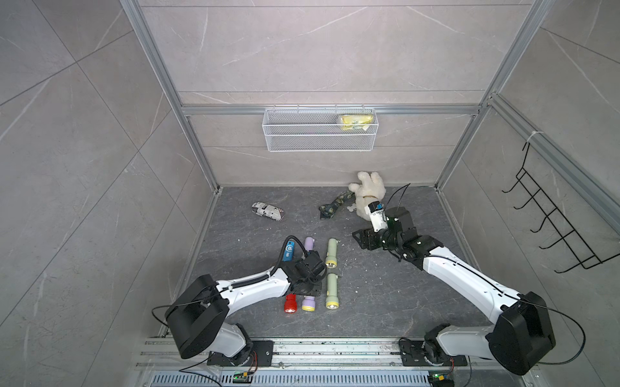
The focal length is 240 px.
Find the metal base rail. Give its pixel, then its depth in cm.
(298, 362), 74.4 cm
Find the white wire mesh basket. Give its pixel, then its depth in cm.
(336, 130), 91.3 cm
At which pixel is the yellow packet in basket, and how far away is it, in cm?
(351, 121), 86.3 cm
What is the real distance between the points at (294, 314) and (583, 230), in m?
0.865
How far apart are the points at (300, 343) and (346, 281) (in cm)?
26.9
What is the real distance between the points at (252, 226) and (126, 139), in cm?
54.9
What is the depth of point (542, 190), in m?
0.713
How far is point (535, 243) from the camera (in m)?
0.729
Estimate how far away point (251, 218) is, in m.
1.102
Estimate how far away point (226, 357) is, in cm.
61.3
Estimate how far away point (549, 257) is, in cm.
69.6
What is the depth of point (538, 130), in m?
0.717
